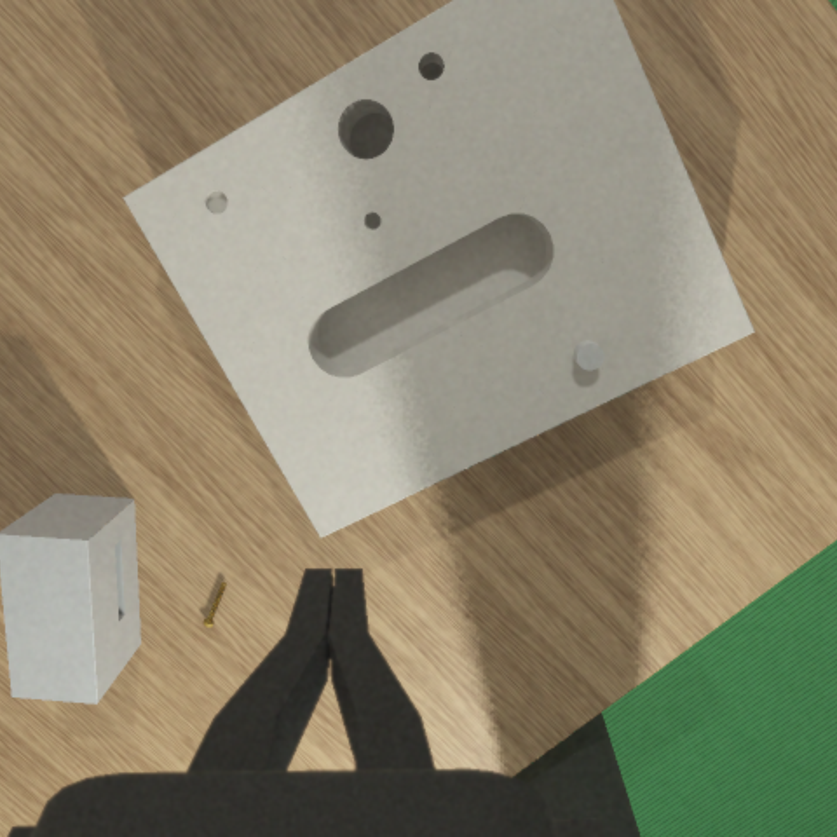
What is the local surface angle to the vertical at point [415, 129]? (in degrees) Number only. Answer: 90
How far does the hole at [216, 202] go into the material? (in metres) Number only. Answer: 0.003
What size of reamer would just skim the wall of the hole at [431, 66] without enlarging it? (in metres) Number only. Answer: 0.010
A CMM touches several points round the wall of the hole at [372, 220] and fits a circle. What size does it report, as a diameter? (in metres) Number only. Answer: 0.007
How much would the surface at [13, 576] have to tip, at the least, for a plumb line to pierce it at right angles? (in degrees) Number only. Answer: 0
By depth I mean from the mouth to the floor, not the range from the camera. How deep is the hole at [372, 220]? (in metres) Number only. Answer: 0.007
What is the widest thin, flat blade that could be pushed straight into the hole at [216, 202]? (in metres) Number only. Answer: 0.009
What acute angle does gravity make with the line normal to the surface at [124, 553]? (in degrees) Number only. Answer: 86
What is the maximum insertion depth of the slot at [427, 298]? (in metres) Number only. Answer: 0.025
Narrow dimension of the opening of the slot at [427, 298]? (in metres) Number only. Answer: 0.030
